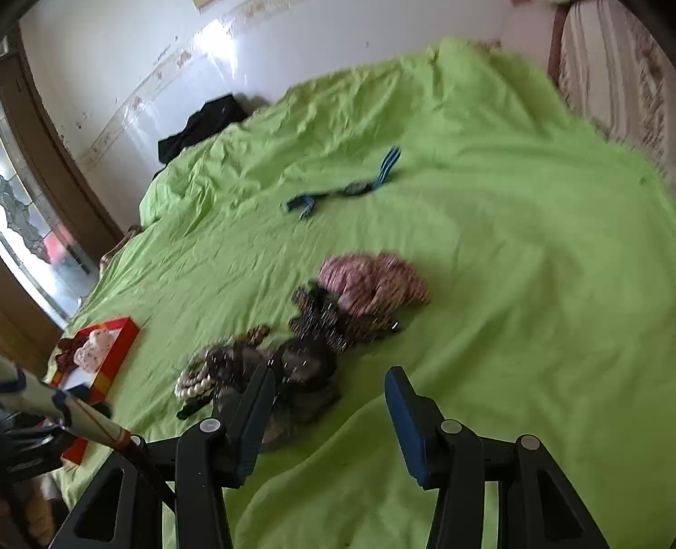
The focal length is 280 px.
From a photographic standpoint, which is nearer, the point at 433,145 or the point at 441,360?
the point at 441,360

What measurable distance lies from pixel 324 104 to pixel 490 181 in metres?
0.357

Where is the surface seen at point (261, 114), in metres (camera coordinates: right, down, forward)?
(-0.169, -0.369, 0.543)

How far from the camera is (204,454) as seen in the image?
0.056m

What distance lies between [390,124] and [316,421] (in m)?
0.481

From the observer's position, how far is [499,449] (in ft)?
0.192

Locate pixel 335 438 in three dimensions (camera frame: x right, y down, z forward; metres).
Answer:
(-0.001, 0.100, 0.149)

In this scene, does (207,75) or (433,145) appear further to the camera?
(207,75)

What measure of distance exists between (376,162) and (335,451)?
443mm

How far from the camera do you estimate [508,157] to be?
0.299 meters

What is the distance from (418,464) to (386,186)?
395 millimetres

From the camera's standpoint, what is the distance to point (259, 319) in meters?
0.282

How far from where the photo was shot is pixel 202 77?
0.686m

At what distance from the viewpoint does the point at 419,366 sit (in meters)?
0.177

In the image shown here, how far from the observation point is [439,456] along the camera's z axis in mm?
59

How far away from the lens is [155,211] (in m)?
0.715

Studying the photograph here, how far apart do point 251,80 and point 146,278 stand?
670 mm

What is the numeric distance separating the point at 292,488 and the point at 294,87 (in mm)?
649

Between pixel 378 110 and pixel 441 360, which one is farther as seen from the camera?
pixel 378 110

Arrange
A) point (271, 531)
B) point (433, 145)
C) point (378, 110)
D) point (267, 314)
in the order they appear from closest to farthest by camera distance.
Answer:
point (271, 531), point (267, 314), point (433, 145), point (378, 110)

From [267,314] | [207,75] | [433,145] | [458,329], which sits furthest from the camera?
[207,75]

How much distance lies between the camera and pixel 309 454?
15.2 cm

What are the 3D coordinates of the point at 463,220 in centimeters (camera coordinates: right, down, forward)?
(13.4, -5.9, 27.2)
